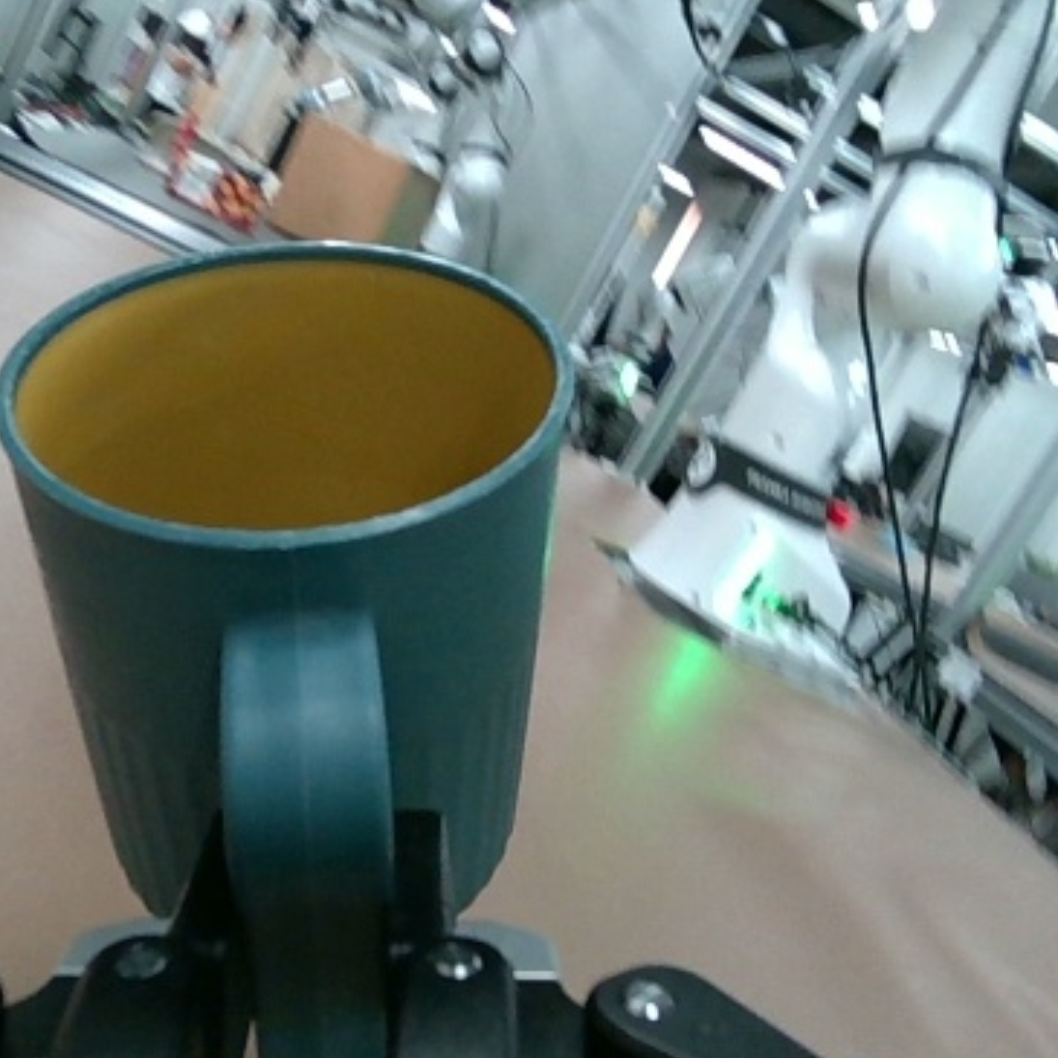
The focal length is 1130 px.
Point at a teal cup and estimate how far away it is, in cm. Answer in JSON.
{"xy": [285, 453], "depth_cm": 19.6}
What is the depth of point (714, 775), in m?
0.63
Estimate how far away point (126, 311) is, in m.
0.17
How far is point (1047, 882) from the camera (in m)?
0.75
